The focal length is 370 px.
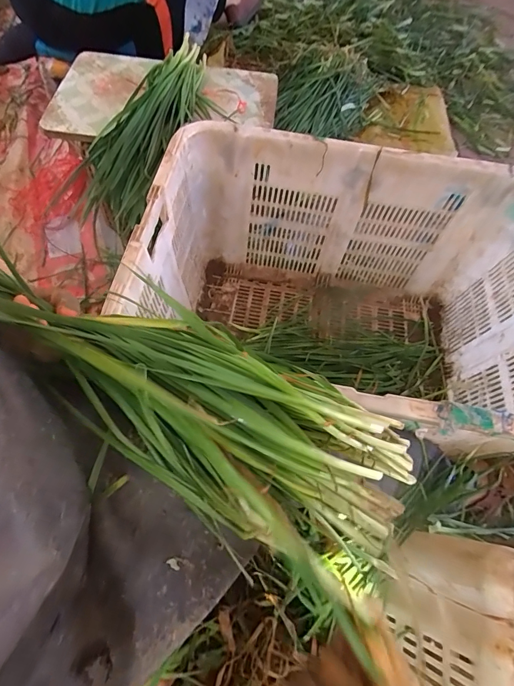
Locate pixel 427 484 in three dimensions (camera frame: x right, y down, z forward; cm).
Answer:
(25.5, 21.0, 58.1)

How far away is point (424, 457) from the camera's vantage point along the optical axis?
0.582m

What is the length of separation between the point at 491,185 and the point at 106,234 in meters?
0.846

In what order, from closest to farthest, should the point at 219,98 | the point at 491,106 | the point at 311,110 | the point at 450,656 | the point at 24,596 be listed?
the point at 24,596 → the point at 450,656 → the point at 219,98 → the point at 311,110 → the point at 491,106

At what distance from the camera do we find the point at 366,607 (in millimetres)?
258

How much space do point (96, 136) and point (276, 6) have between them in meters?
1.506

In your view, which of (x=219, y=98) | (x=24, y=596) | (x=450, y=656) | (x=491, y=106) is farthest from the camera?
(x=491, y=106)

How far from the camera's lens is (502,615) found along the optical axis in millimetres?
366

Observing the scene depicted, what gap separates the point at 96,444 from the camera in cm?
36.1

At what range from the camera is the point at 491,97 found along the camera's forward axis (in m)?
1.401

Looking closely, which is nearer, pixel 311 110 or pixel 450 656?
pixel 450 656

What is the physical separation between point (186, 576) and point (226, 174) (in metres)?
0.637

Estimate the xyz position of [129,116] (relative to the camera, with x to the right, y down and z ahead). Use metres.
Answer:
(-0.257, -0.455, 0.716)

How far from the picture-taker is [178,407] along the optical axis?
0.305 meters

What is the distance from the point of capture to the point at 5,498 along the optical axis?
0.803 feet

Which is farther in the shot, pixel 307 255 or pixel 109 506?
pixel 307 255

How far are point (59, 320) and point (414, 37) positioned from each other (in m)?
1.794

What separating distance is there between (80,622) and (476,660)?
36.4 centimetres

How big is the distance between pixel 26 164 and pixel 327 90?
0.951 metres

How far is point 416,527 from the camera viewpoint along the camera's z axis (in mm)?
555

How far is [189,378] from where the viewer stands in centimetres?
31.8

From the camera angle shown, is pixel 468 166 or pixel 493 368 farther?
pixel 493 368

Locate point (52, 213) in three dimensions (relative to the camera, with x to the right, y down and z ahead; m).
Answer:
(-0.561, -0.355, 0.978)
